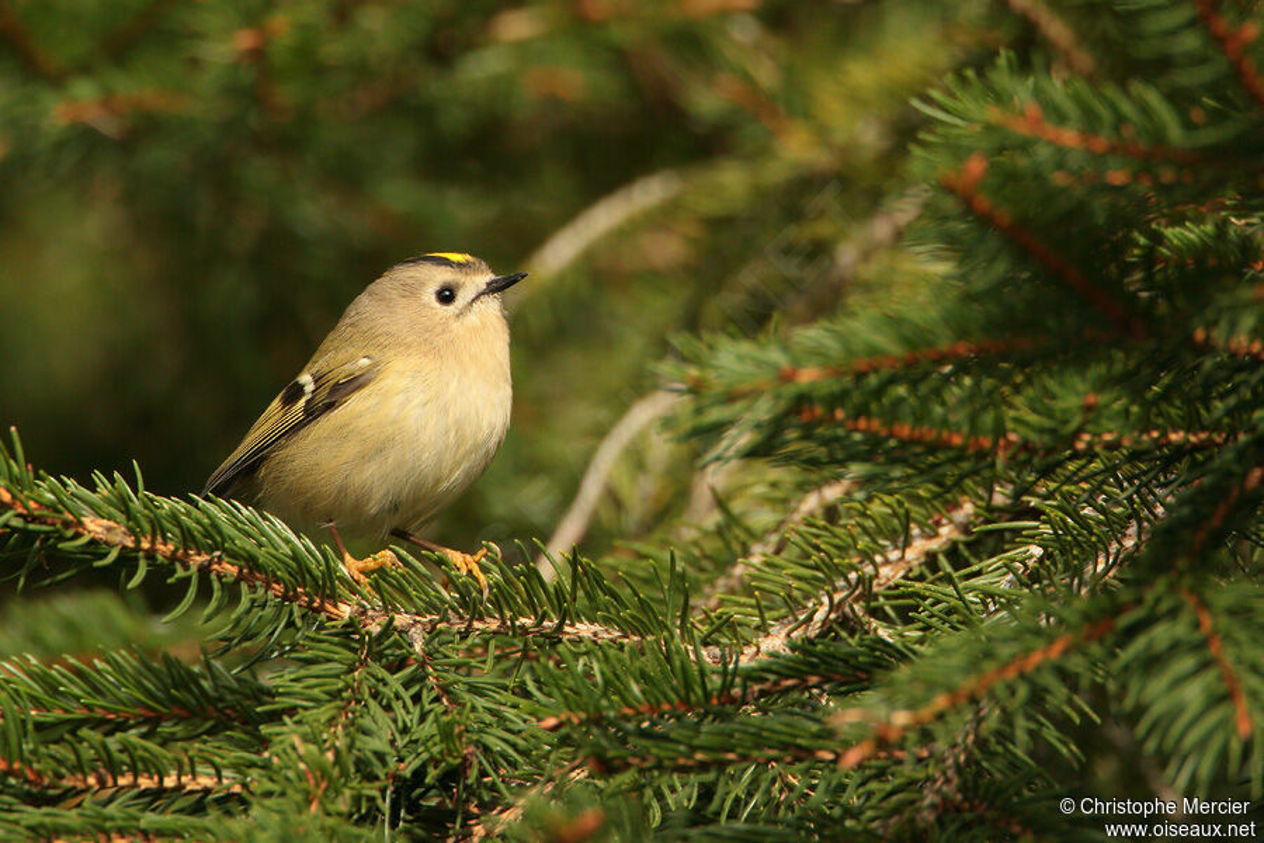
Q1. the camera and the spot at x=1084, y=308 less than 130 millimeters apart? Yes or no?
A1. no

Q2. does the bare branch at pixel x=601, y=476 sit further than 200 millimeters away from the lens
Yes or no?
A2. yes

Q3. Can you tell how far the spot at x=990, y=10 is from the camera?
A3. 330 millimeters

Q4. So how far away from us is the spruce branch at pixel x=1014, y=439 in this picture?
A4. 252 millimeters

Q5. Does the camera see the spot at x=47, y=66 from a shorter distance than the spot at x=103, y=544? Yes or no?
A5. no

Q6. I'd like to know the distance between the bare branch at pixel x=601, y=476 and the spot at x=103, y=544.
A6. 123 millimeters

